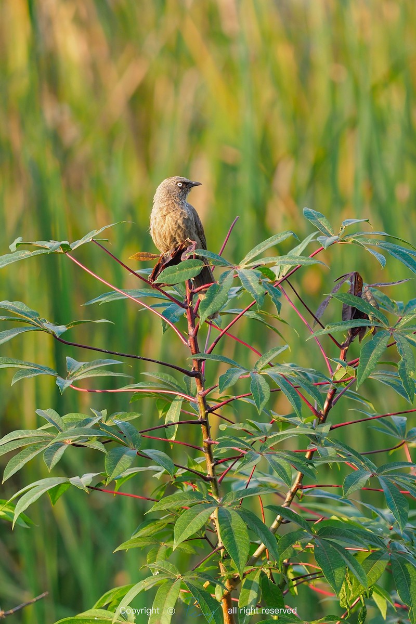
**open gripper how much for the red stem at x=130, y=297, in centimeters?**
0.4 cm

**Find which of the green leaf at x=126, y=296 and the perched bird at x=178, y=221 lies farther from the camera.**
the perched bird

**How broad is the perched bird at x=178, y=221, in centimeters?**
7.6 cm

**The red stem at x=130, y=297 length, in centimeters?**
16.3 cm

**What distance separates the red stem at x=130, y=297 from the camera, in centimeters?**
100.9 cm

